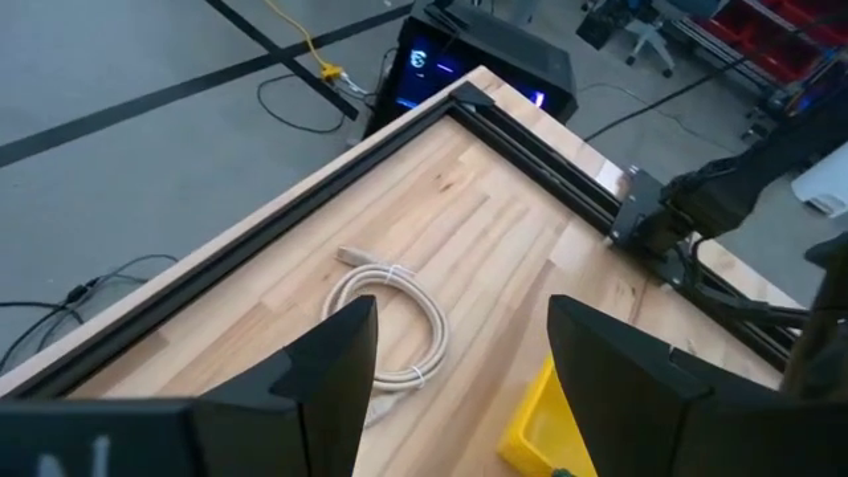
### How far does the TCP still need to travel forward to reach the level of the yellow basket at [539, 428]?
About 23.9cm

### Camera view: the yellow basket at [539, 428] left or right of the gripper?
Right

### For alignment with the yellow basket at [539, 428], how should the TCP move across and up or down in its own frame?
10.0cm to the right / 26.2cm down

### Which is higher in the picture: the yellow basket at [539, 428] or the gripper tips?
The gripper tips

